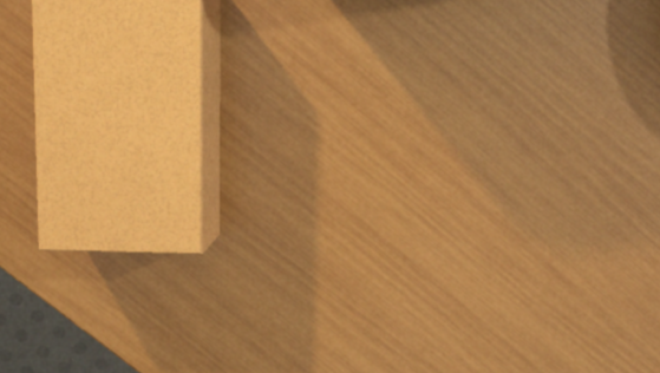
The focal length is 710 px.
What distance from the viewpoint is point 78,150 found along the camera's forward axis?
0.341 metres

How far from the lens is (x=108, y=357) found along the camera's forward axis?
1.354 meters

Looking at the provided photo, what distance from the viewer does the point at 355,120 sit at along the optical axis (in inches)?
14.84

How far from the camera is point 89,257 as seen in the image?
39.4cm

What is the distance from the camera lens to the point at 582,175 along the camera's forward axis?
0.376 metres

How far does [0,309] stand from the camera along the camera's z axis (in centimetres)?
134.8

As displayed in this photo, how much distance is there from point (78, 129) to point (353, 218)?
146 mm

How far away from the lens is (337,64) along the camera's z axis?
373mm

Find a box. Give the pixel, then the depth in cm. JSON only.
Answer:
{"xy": [126, 109], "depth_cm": 33.7}

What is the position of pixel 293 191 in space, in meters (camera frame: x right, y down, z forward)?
(-0.020, 0.003, 0.384)

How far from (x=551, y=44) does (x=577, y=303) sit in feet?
0.472

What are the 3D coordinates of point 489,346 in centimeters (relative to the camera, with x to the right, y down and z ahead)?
(8.9, 8.9, 39.3)

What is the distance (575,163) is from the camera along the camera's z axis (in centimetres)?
37.6
